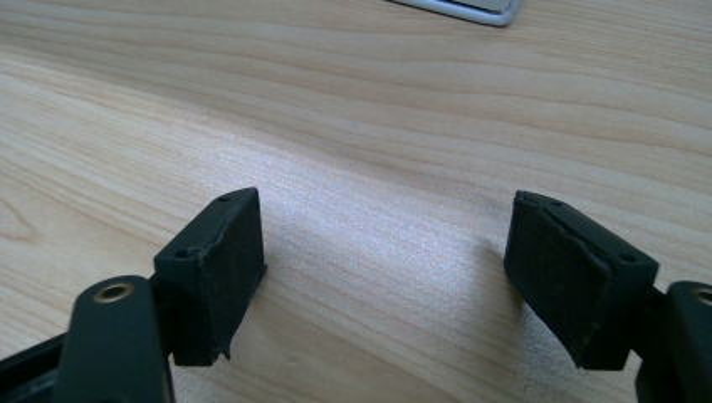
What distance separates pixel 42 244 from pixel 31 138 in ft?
0.144

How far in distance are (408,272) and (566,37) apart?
125mm

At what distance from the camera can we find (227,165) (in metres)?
0.121

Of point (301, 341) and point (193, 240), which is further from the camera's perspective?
point (301, 341)

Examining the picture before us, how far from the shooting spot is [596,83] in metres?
0.140

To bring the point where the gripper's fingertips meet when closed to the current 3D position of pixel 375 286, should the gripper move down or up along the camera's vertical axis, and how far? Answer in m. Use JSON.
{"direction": "down", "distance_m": 0.017}

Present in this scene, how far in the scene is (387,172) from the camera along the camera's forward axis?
0.393 ft

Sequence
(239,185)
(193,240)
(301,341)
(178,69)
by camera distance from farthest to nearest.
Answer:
(178,69) → (239,185) → (301,341) → (193,240)

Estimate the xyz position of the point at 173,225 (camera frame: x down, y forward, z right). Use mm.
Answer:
(7, 110, -55)

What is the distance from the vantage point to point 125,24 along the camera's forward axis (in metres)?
0.154

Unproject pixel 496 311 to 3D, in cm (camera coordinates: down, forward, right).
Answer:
(3.0, 9.9, 3.8)

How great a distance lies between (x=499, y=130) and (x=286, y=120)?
75 mm

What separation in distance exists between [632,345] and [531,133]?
0.265 ft

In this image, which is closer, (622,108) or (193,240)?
(193,240)

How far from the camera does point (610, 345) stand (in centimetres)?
6.6

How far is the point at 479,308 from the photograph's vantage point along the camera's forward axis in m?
0.099

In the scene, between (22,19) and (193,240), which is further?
(22,19)

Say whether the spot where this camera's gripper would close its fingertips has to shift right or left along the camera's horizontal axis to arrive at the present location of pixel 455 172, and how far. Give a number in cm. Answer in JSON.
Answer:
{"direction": "right", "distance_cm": 2.4}

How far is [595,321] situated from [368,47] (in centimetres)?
12.4

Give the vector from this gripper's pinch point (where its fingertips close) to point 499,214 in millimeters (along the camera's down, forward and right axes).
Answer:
(-3, 0, 36)

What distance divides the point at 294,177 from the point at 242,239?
0.139 ft

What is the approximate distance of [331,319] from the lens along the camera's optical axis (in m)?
0.098

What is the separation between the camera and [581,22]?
0.156m

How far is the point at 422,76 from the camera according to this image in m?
0.140

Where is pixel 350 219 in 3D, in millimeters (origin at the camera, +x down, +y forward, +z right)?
(5, 112, -2)

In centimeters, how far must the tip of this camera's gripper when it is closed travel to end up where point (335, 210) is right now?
1.6

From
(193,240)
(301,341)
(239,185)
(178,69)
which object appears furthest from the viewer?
(178,69)
